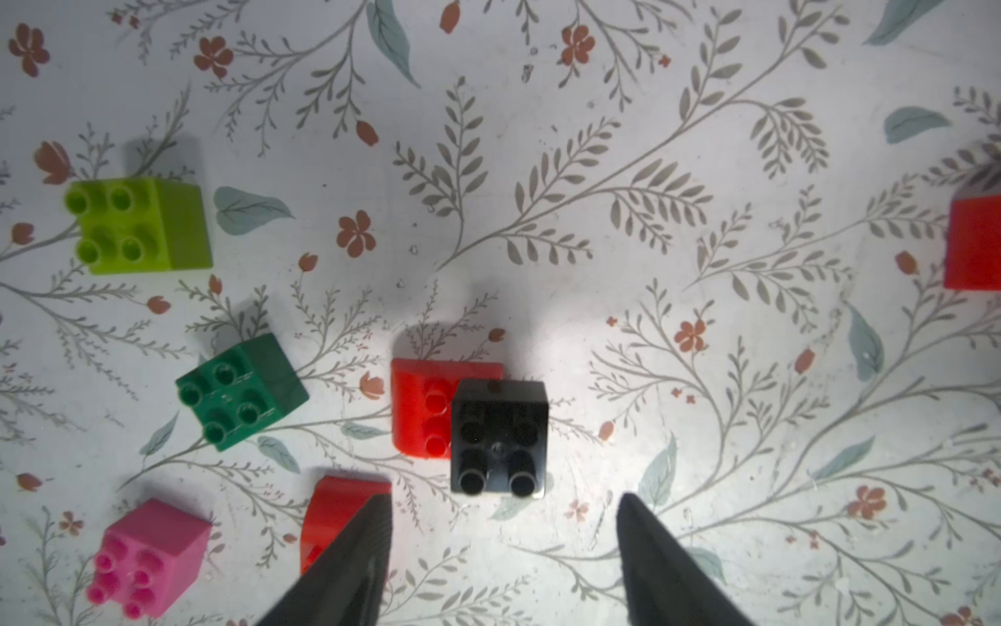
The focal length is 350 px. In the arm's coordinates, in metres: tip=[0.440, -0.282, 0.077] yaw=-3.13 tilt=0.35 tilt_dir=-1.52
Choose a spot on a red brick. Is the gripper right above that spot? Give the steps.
Red brick: at (420, 405)
Spot straight below the gripper: (500, 468)
Offset right in the picture ≈ -0.031 m
Offset up in the picture ≈ 0.012 m
Picture right, in the arm's axes = (cos(yaw), sin(yaw)) = (cos(-3.13), sin(-3.13)) = (-1.000, -0.012)
Picture up, in the arm's axes = (-sin(yaw), cos(yaw)) = (0.012, -1.000)
Move = offset right × picture right + offset up × picture up = -0.031 × (-1.000, -0.012) + 0.012 × (0.012, -1.000) = (0.031, -0.012) m
Target = tip + move = (0.440, -0.282) + (0.031, -0.012) = (0.471, -0.294) m
Distance to move = √(0.031² + (-0.012)²) = 0.033 m
Lined up (within 0.02 m)? 0.033 ≥ 0.02, so no
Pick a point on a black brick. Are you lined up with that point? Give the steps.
Black brick: at (499, 434)
Spot straight below the gripper: (500, 468)
Offset right in the picture ≈ -0.001 m
Offset up in the picture ≈ 0.011 m
Picture right, in the arm's axes = (cos(yaw), sin(yaw)) = (cos(-3.13), sin(-3.13)) = (-1.000, -0.012)
Picture up, in the arm's axes = (-sin(yaw), cos(yaw)) = (0.012, -1.000)
Move = offset right × picture right + offset up × picture up = -0.001 × (-1.000, -0.012) + 0.011 × (0.012, -1.000) = (0.001, -0.011) m
Target = tip + move = (0.440, -0.282) + (0.001, -0.011) = (0.441, -0.293) m
Distance to move = √(0.001² + (-0.011)²) = 0.011 m
Lined up (within 0.02 m)? 0.011 < 0.02, so yes
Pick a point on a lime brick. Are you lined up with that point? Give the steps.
Lime brick: at (139, 225)
Spot straight below the gripper: (500, 468)
Offset right in the picture ≈ -0.131 m
Offset up in the picture ≈ 0.077 m
Picture right, in the arm's axes = (cos(yaw), sin(yaw)) = (cos(-3.13), sin(-3.13)) = (-1.000, -0.012)
Picture up, in the arm's axes = (-sin(yaw), cos(yaw)) = (0.012, -1.000)
Move = offset right × picture right + offset up × picture up = -0.131 × (-1.000, -0.012) + 0.077 × (0.012, -1.000) = (0.132, -0.075) m
Target = tip + move = (0.440, -0.282) + (0.132, -0.075) = (0.572, -0.357) m
Distance to move = √(0.132² + (-0.075)²) = 0.152 m
Lined up (within 0.02 m)? 0.152 ≥ 0.02, so no
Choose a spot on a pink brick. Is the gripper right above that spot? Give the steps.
Pink brick: at (149, 556)
Spot straight below the gripper: (500, 468)
Offset right in the picture ≈ -0.149 m
Offset up in the picture ≈ -0.051 m
Picture right, in the arm's axes = (cos(yaw), sin(yaw)) = (cos(-3.13), sin(-3.13)) = (-1.000, -0.012)
Picture up, in the arm's axes = (-sin(yaw), cos(yaw)) = (0.012, -1.000)
Move = offset right × picture right + offset up × picture up = -0.149 × (-1.000, -0.012) + (-0.051) × (0.012, -1.000) = (0.148, 0.053) m
Target = tip + move = (0.440, -0.282) + (0.148, 0.053) = (0.588, -0.229) m
Distance to move = √(0.148² + 0.053²) = 0.157 m
Lined up (within 0.02 m)? 0.157 ≥ 0.02, so no
